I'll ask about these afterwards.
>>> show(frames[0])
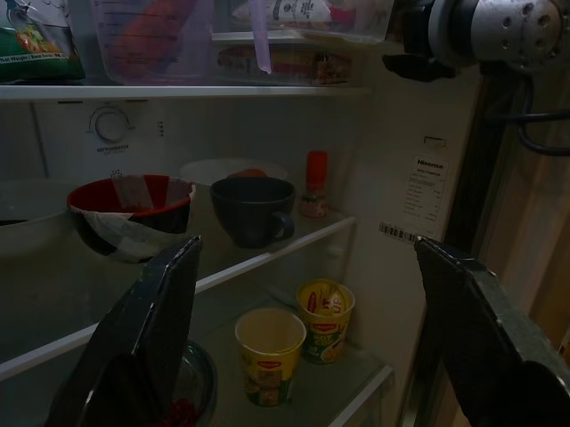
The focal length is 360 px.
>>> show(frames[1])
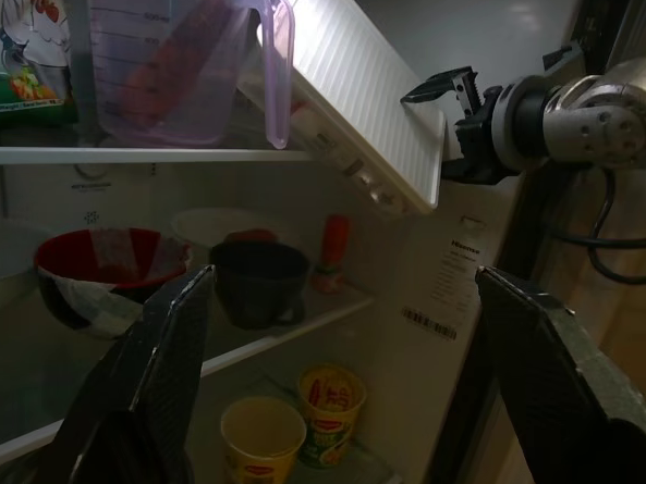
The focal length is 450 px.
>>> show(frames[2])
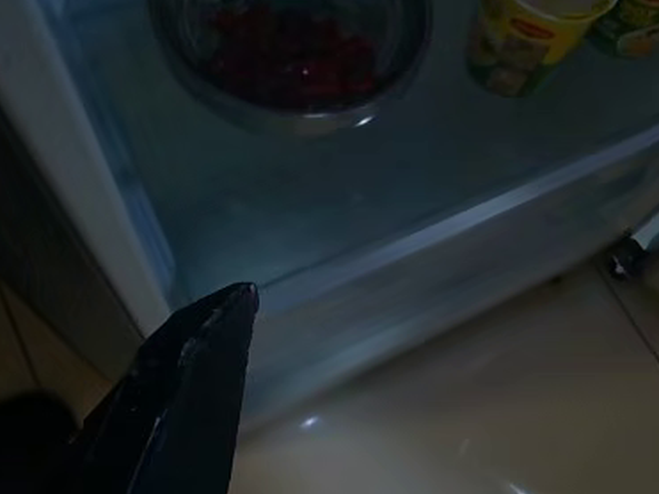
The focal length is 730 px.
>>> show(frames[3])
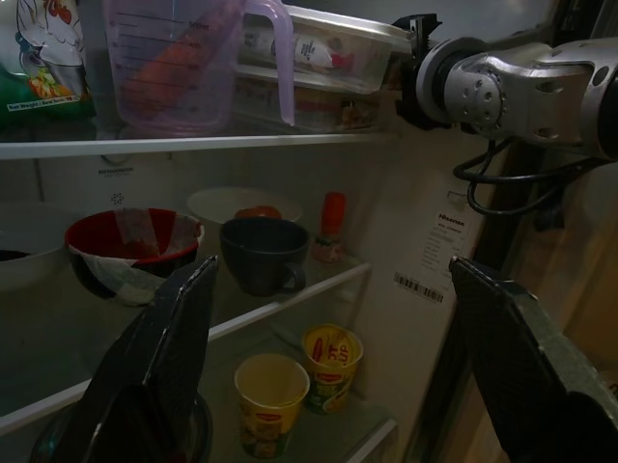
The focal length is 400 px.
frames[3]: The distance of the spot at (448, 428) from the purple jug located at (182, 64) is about 51.2 cm.
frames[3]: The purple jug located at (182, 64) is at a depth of 28.7 cm.
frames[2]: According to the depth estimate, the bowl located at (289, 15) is 47.2 cm from the camera.
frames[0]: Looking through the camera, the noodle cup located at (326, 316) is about 47.2 cm away.
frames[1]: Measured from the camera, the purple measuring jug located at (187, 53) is 29.1 cm away.
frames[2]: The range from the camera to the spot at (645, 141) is 50.9 cm.
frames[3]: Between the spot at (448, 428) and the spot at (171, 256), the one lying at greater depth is the spot at (448, 428).
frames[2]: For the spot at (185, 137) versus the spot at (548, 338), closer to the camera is the spot at (185, 137).
